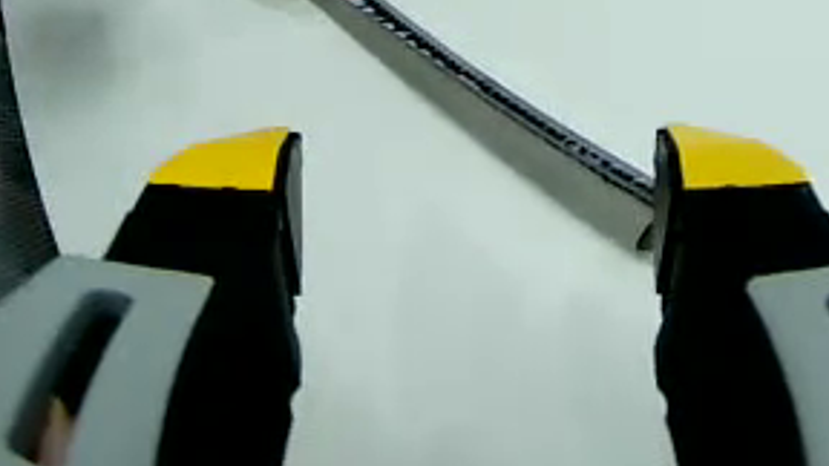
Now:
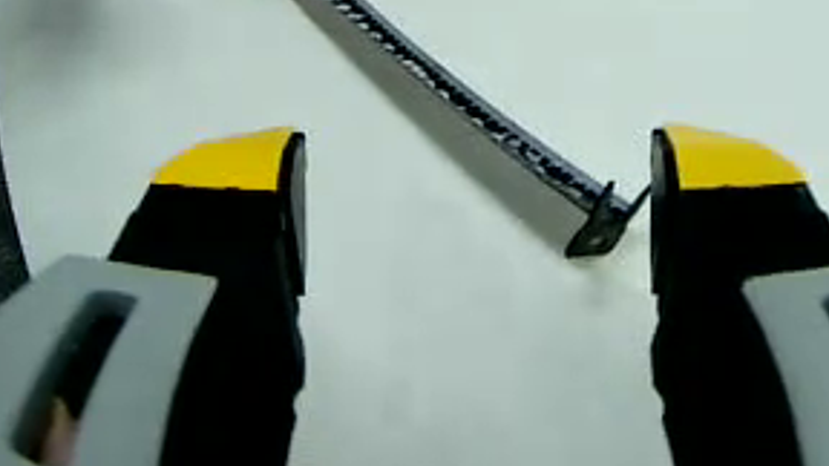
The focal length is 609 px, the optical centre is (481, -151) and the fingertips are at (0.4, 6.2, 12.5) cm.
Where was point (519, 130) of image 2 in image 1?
[583, 141]
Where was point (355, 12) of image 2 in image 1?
[400, 31]
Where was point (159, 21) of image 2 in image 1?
[189, 39]
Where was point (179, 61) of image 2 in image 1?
[213, 79]
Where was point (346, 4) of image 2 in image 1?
[390, 23]
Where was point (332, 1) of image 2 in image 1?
[375, 20]
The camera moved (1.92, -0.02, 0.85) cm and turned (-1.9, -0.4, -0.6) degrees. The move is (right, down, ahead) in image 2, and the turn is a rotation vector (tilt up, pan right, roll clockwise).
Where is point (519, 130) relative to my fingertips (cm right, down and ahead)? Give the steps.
Match in image 1: (583, 141)
Lens distortion: too large to triangulate
Depth: about 18.2 cm
Right of the camera: about 1.2 cm
Down from the camera: about 9.1 cm
Offset = (right, down, depth) - fingertips = (1.2, 9.1, 18.2) - (0.4, 6.2, 12.5) = (0.8, 2.9, 5.7) cm
Between the fingers? no
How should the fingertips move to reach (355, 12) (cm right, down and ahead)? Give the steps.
Match in image 1: (400, 31)
Lens distortion: small
With the camera's turn undone = (400, 31) rotated by (1.9, 0.4, 0.6) degrees = (403, 8)
Disparity in x = 403 - 355 = 48 px
Pixels from centre = 403 - 481 = -78 px
Depth = (focal length * move right - pixels from centre * move ahead) / disparity = (609 * 1.92 - (-78) * 0.85) / 48 = (1169.28 - (-66.3)) / 48 = 1235.58 / 48 = 25.7 cm
Right of the camera: about -5.5 cm
Down from the camera: about 7.2 cm
Offset = (right, down, depth) - fingertips = (-5.5, 7.2, 25.7) - (0.4, 6.2, 12.5) = (-5.9, 1.0, 13.2) cm
Between the fingers? no
